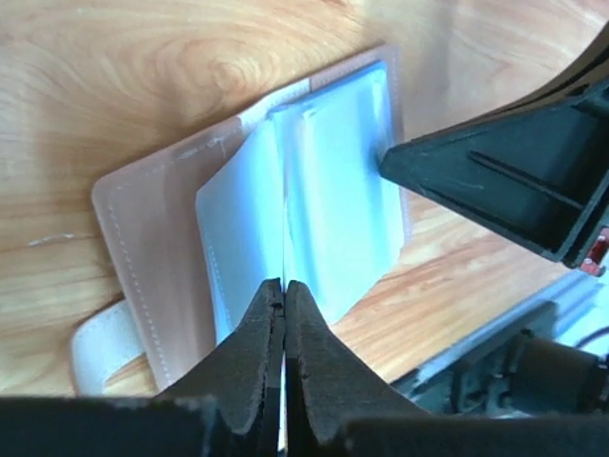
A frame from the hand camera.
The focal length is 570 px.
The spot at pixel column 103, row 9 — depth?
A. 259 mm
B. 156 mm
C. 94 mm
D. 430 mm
B
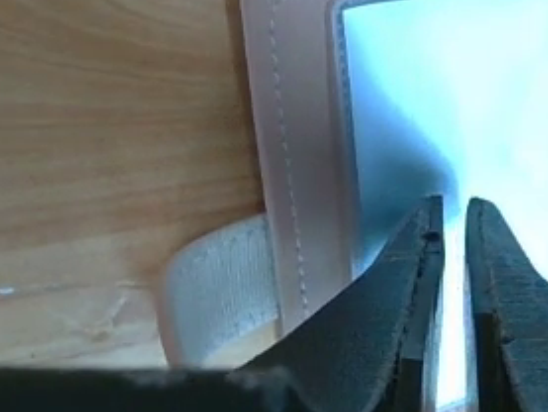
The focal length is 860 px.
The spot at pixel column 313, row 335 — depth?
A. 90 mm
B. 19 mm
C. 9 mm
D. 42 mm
A
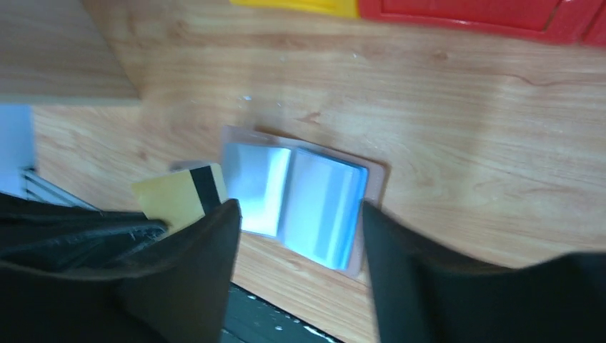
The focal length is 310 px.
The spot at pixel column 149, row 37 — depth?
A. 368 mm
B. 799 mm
A
